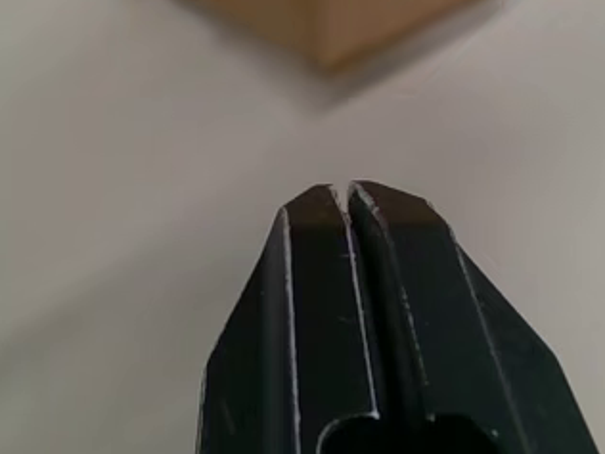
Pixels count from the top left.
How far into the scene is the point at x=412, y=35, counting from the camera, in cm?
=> The camera is 18.9 centimetres from the point at x=412, y=35.
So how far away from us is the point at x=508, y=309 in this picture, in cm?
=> Depth: 7.1 centimetres.
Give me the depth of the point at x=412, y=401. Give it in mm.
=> It's roughly 62 millimetres from the lens.
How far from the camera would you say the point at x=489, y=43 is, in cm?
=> About 19.1 centimetres from the camera.
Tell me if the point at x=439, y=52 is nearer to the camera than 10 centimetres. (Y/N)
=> N
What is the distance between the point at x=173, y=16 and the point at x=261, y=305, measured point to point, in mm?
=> approx 148 millimetres
